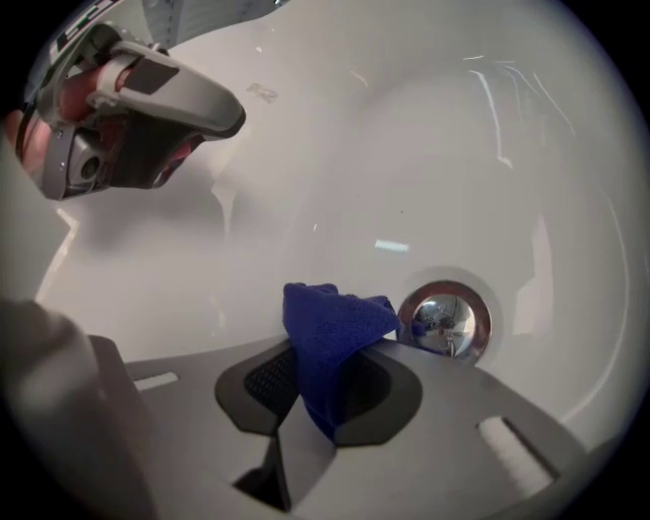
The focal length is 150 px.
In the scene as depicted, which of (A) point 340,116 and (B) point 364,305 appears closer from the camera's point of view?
(B) point 364,305

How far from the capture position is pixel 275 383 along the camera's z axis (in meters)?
0.068

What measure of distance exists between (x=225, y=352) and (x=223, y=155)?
0.780 ft

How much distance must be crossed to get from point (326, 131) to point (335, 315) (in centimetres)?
36.3

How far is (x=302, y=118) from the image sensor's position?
24.6 cm

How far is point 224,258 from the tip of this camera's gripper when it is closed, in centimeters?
13.3

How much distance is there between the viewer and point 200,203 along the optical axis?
150 mm

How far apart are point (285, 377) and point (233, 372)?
3.7cm

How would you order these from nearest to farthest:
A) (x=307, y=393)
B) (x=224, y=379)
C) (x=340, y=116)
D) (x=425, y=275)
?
1. (x=224, y=379)
2. (x=307, y=393)
3. (x=425, y=275)
4. (x=340, y=116)

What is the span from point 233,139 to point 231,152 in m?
0.027

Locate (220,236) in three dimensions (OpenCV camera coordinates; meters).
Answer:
(-0.123, -0.027, 0.161)

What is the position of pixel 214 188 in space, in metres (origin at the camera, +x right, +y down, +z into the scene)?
(-0.140, -0.090, 0.161)

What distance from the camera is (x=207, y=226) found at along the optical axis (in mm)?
153

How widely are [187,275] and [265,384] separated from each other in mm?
146

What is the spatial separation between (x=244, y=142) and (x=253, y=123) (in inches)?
1.95

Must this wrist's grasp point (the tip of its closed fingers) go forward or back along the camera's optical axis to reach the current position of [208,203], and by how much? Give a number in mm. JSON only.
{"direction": "forward", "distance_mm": 49}

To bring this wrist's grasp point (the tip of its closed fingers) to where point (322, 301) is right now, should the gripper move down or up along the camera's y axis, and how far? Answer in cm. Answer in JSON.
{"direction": "up", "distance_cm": 2.9}

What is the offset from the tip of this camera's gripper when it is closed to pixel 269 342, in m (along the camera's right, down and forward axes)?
(-0.026, -0.003, -0.024)

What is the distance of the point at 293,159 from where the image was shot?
0.232 metres

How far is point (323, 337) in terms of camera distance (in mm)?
79

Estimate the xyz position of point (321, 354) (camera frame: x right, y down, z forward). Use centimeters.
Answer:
(-0.2, 5.3, 7.6)

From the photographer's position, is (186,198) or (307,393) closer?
(307,393)

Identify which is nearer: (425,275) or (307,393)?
(307,393)

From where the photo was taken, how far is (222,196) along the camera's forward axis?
0.167 metres

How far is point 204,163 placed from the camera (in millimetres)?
154

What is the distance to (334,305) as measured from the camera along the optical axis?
3.31 inches

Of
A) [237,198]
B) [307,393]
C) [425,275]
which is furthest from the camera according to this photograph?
[237,198]
